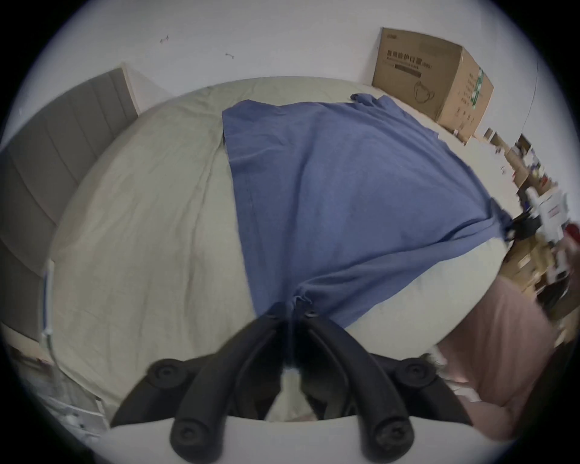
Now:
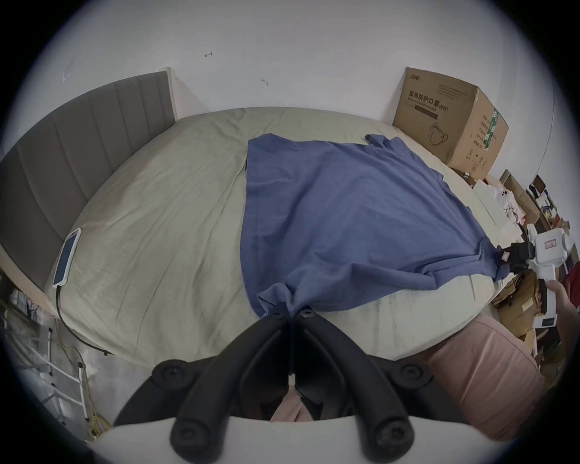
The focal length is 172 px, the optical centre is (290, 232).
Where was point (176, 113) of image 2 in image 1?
[138, 107]
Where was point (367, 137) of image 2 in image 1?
[353, 97]
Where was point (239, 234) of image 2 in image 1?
[233, 226]
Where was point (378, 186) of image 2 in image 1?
[385, 145]
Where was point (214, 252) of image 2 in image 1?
[204, 260]
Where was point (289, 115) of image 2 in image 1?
[262, 84]
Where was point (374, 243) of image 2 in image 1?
[403, 211]
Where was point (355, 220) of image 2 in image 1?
[376, 186]
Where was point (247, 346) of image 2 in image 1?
on the gripper
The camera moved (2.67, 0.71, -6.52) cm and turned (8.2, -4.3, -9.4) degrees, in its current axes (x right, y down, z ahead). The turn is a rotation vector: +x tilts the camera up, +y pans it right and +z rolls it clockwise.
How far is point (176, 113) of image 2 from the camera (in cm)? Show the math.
In image 1: (138, 107)
Lens distortion: too large to triangulate
Depth by eye: about 77.6 cm
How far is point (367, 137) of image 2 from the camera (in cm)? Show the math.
In image 1: (353, 97)
Lens distortion: too large to triangulate
Depth by eye: about 53.2 cm
